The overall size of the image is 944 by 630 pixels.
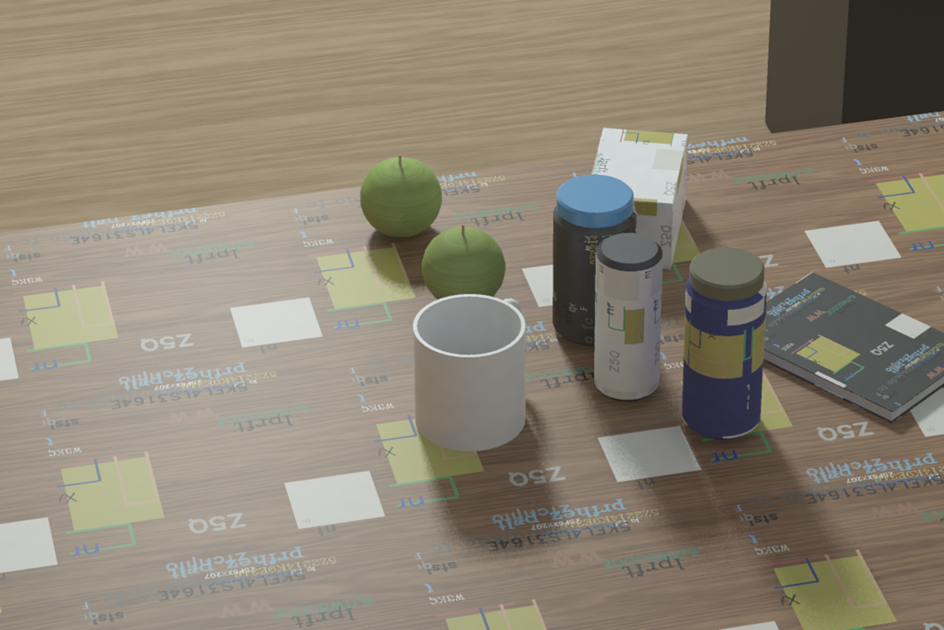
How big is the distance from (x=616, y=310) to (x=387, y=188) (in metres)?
0.308

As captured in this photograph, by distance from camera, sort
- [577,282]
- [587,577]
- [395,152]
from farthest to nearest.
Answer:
[395,152] → [577,282] → [587,577]

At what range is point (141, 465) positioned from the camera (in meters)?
2.656

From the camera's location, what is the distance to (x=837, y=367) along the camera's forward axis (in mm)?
2739

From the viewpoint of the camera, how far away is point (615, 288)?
2660 millimetres

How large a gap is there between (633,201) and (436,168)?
171.7 centimetres

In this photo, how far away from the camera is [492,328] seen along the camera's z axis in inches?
106.33

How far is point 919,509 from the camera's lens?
2.600m

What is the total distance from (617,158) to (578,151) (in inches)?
61.60

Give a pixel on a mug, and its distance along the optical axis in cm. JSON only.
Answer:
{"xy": [470, 372], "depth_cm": 262.5}

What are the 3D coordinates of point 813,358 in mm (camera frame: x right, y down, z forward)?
(280, 36, 2750)

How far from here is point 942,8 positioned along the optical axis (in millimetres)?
4128

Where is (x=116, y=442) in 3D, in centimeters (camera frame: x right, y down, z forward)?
(-28.5, 10.2, 268.2)

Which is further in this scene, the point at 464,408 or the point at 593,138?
the point at 593,138

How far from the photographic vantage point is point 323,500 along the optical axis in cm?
261.6

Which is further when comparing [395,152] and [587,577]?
[395,152]

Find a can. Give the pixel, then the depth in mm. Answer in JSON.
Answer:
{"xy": [627, 316], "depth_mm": 2671}

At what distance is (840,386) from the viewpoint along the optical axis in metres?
2.718

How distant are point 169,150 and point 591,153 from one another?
1.849 feet
